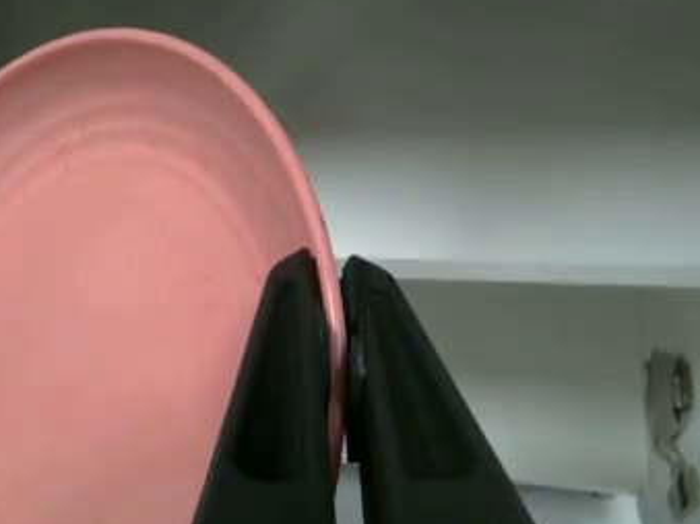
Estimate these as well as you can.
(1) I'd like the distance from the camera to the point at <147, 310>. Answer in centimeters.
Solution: 15.0
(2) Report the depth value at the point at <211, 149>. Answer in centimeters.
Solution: 14.0
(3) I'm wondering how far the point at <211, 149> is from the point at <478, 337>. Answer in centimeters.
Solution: 44.6
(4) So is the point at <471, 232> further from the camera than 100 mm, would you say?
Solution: yes
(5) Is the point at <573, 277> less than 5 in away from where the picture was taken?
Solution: no
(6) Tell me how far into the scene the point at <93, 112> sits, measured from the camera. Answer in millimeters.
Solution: 156
